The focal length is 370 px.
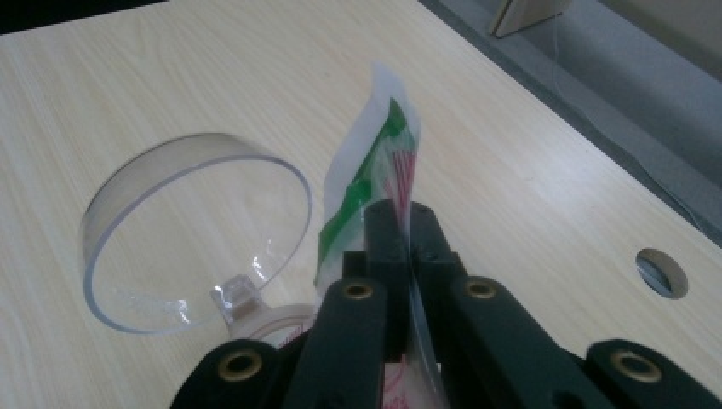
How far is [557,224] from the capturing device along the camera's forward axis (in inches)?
13.37

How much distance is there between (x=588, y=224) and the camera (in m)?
0.347

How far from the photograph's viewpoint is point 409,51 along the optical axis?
1.409 feet

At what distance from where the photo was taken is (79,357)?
8.81 inches

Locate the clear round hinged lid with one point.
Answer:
(193, 230)

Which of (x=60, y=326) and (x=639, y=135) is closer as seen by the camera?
(x=60, y=326)

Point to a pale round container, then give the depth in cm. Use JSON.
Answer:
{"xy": [273, 321], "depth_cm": 16.6}

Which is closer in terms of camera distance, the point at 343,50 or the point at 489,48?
the point at 343,50

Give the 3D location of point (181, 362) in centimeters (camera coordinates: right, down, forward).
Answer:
(-11.2, 9.8, 23.1)

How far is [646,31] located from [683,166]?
1.725 ft

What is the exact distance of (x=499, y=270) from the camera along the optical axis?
30.5 centimetres

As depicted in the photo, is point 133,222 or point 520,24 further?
point 520,24

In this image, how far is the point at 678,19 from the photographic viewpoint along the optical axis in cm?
109.3

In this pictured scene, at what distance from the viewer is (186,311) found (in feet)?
0.466

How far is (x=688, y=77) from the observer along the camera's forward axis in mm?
1657

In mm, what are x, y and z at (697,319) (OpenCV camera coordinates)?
(289, 97, 314)

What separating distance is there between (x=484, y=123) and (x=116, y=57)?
37.0 cm

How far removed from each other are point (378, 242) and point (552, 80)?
1.665 metres

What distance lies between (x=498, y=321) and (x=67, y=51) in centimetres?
43.9
